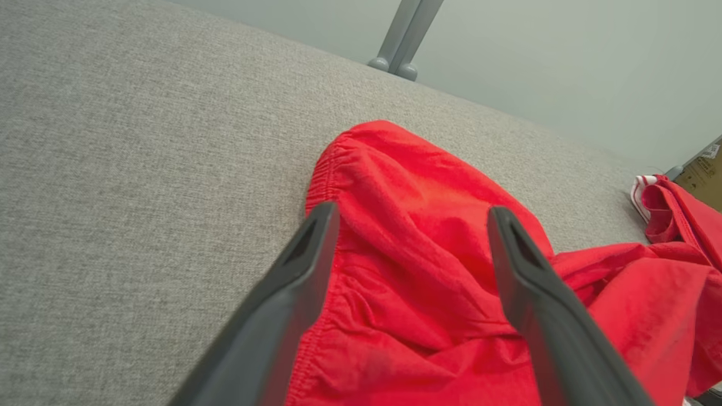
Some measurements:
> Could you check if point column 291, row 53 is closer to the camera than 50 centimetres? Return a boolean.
True
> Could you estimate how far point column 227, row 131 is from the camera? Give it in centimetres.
22.1 centimetres
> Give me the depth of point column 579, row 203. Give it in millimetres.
327 millimetres
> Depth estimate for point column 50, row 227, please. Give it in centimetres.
15.5 centimetres
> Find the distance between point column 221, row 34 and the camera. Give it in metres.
0.287 metres
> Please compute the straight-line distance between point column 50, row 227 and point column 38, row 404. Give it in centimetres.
6.6 centimetres
